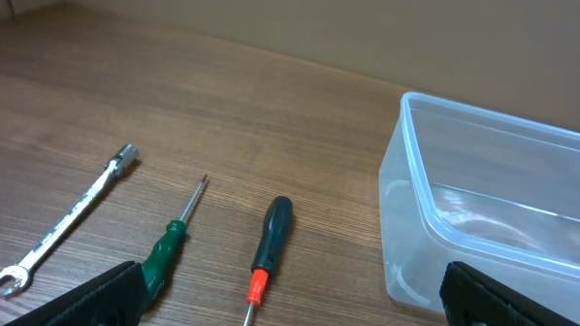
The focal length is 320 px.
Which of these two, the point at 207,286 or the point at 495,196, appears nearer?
the point at 207,286

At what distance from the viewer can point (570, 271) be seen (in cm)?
17.5

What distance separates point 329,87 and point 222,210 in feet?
1.007

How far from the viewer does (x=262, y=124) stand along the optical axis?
39.6 cm

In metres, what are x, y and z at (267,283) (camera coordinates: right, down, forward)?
(-0.017, 0.091, 0.235)

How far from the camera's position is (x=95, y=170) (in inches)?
11.54

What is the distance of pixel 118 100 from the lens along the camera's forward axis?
38.3 cm

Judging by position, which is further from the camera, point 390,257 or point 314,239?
point 314,239

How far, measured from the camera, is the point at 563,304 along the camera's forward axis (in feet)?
0.639

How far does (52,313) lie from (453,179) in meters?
0.383

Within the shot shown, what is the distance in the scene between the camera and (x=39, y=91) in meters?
0.370

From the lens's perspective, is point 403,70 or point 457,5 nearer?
point 457,5

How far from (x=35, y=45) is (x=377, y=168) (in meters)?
0.503

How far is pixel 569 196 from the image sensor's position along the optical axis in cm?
34.7

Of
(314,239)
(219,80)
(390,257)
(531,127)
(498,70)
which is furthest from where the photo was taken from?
(498,70)

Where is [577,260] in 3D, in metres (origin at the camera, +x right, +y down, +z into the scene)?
(0.292, 0.099, 0.309)

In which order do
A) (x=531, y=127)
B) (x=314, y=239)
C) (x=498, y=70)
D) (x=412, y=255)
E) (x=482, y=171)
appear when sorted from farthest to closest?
1. (x=498, y=70)
2. (x=482, y=171)
3. (x=531, y=127)
4. (x=314, y=239)
5. (x=412, y=255)

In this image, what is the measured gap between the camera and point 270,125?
398 millimetres

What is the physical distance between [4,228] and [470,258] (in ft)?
1.060

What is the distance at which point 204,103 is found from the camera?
411 millimetres

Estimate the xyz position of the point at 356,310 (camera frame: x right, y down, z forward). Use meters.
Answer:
(0.049, 0.110, 0.231)

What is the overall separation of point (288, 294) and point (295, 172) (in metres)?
0.138

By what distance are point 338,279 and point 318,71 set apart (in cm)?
39.7
